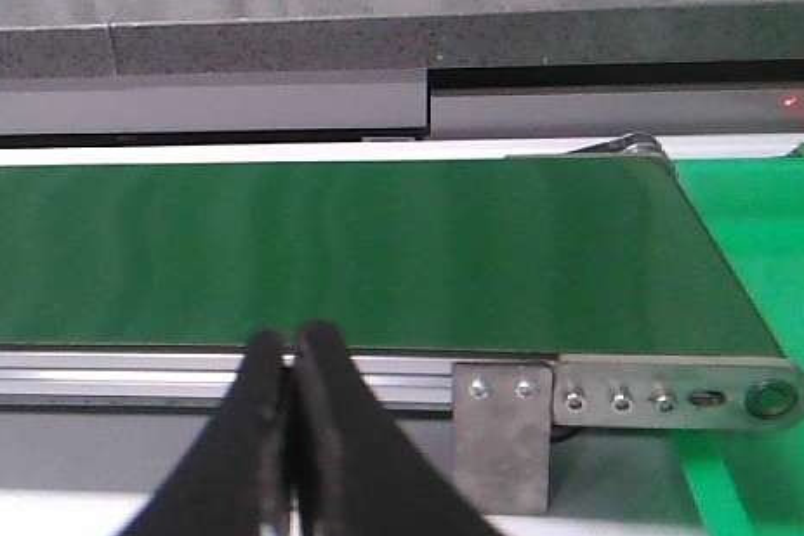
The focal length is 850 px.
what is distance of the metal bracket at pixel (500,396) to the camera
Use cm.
about 28.8 centimeters

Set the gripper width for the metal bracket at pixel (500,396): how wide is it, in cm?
about 3.2 centimeters

